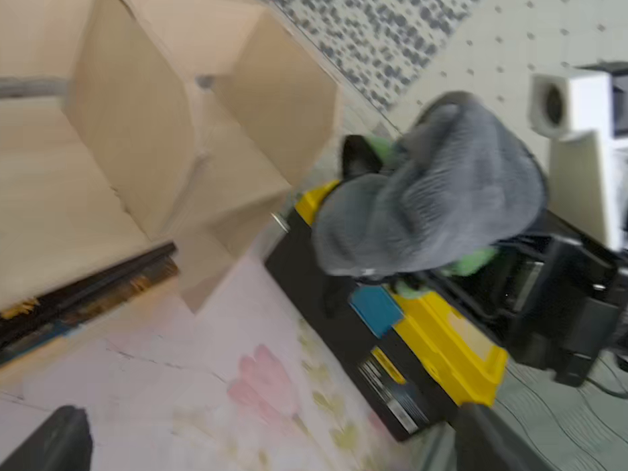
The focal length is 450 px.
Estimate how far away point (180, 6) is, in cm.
39.0
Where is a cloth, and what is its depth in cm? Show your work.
Pixel: (456, 194)
Edges: (355, 276), (513, 135)
Size in the image = sqrt((513 - 355)**2 + (276 - 135)**2) = 212 px
Physical size ~ 9.8 cm
Distance from the camera = focal length * physical size / size in the image = 450 * 9.8 / 212 = 20.8 cm
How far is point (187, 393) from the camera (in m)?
0.537
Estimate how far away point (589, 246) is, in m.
0.233
